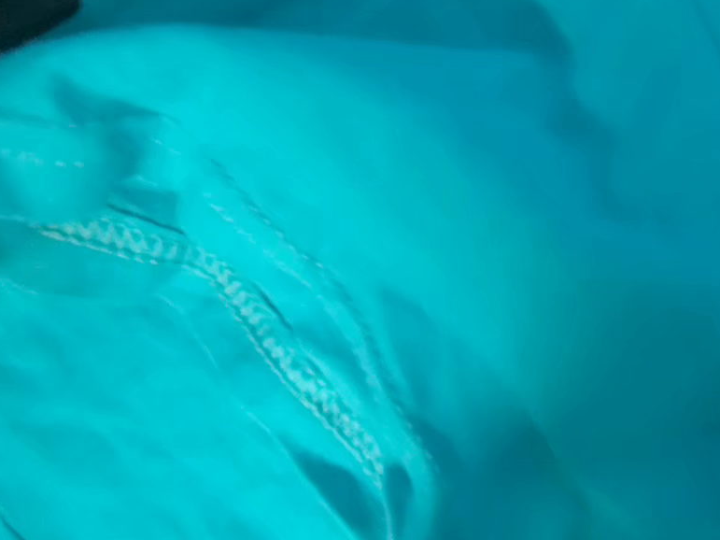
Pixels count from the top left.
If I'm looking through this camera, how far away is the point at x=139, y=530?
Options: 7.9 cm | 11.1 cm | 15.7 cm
15.7 cm
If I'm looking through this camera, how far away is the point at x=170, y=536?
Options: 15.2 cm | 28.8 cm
15.2 cm
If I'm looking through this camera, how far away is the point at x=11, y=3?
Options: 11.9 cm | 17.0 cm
11.9 cm
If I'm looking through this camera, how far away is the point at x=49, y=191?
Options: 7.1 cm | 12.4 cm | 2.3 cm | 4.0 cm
12.4 cm
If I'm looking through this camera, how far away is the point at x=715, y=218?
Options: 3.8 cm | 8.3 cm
8.3 cm
